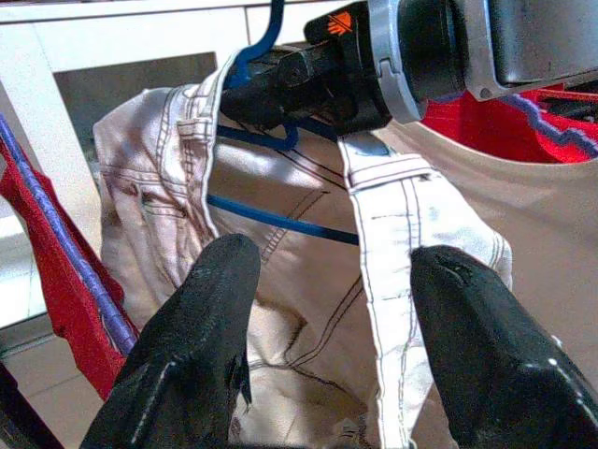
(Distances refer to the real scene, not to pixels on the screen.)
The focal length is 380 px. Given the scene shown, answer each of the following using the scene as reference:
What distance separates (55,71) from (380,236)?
54.4 cm

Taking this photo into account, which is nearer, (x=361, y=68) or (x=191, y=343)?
(x=191, y=343)

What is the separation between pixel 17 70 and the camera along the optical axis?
49.6 centimetres

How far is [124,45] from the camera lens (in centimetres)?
55.0

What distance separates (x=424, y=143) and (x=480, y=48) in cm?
17.6

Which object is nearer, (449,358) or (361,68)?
(449,358)

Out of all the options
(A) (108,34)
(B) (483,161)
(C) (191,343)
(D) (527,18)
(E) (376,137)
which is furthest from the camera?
(A) (108,34)

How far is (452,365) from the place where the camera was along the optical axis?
77mm

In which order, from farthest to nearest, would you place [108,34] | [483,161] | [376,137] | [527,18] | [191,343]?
[108,34] > [483,161] > [376,137] > [527,18] > [191,343]

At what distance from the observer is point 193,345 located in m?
0.062

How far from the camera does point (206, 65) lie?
63.6 cm

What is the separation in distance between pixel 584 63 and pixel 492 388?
14.5 cm

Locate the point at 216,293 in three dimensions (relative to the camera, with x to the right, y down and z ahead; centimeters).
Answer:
(-1.6, 1.3, 7.3)

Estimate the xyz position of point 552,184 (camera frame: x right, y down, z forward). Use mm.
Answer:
(208, -32, 312)

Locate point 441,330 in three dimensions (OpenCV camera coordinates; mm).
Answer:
(31, 23, 83)

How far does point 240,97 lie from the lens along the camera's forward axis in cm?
21.5

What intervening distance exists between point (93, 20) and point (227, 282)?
590 millimetres

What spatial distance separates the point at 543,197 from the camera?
0.320 meters

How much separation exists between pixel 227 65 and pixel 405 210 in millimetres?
130

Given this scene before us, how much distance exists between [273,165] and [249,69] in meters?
0.059

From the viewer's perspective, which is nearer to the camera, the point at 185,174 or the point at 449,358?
the point at 449,358

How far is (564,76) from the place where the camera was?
15.1 cm

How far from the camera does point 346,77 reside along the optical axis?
180mm
